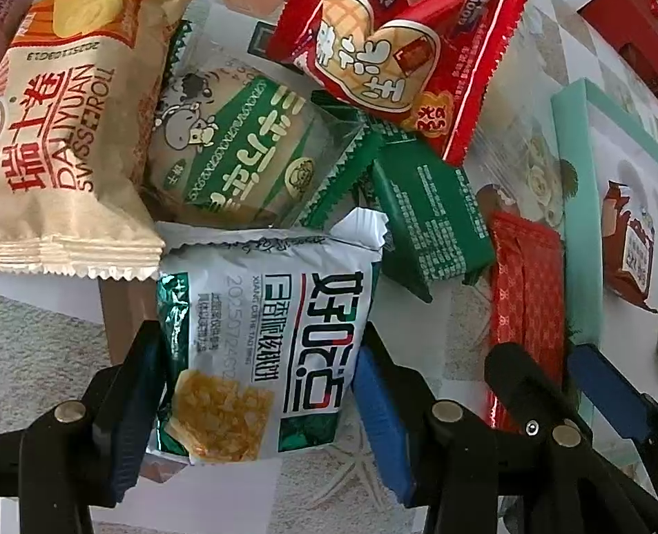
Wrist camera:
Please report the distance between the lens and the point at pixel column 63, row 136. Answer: Approximately 7.2 centimeters.
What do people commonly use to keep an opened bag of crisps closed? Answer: A bag clip
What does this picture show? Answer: Black gripper fingers are positioned around a white and green snack packet, with several other colourful wrapped snacks lying close by.
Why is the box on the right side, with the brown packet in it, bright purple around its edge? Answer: Its edge isn't purple; it is a pale teal green.
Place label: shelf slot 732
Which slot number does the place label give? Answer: Shelf slot 732
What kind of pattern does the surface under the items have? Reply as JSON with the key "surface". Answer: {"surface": "patterned in pale grey, white and beige, with a starfish design"}
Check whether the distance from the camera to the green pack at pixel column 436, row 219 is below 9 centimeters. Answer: No.
